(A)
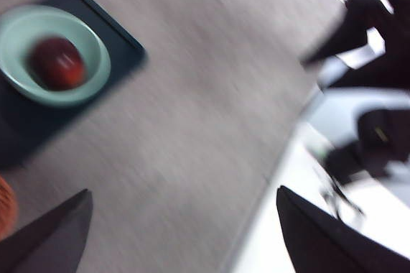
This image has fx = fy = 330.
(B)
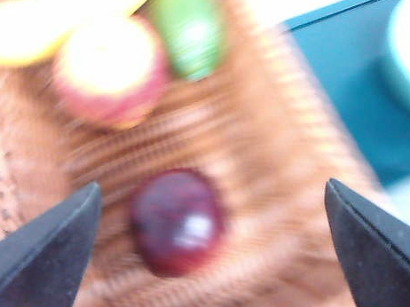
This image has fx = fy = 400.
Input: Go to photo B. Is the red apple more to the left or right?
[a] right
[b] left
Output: b
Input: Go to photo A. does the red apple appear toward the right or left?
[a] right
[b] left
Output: b
